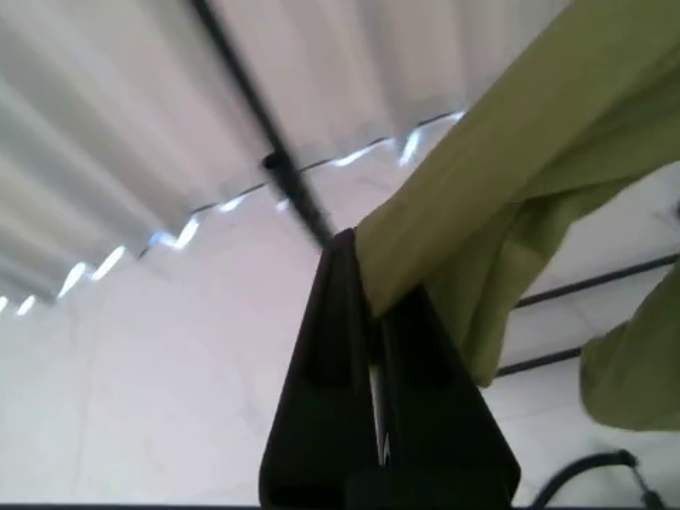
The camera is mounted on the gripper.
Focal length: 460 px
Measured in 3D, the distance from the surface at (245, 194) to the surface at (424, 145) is 23.2 in.
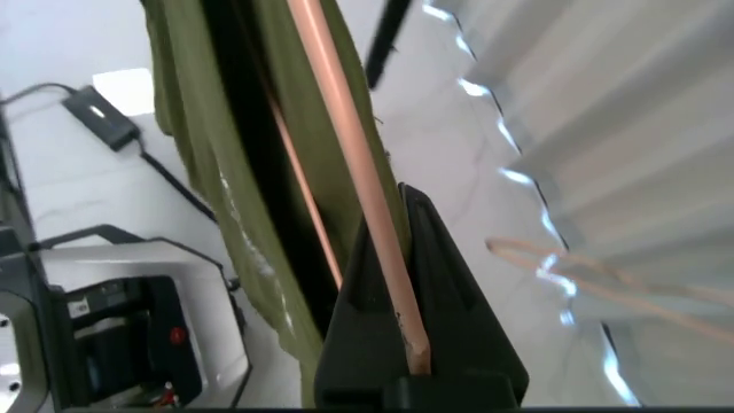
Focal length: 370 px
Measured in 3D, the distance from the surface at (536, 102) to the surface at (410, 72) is 18.5 in.
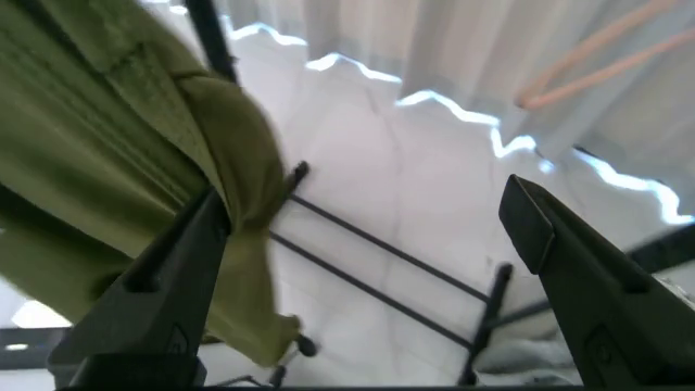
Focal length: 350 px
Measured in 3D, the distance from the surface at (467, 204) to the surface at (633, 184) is 22.2 in.
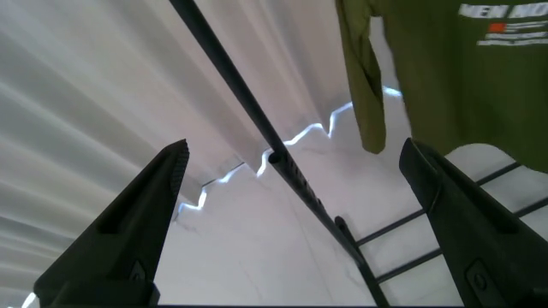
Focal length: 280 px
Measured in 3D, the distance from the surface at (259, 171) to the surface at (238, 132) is 9.7 in.
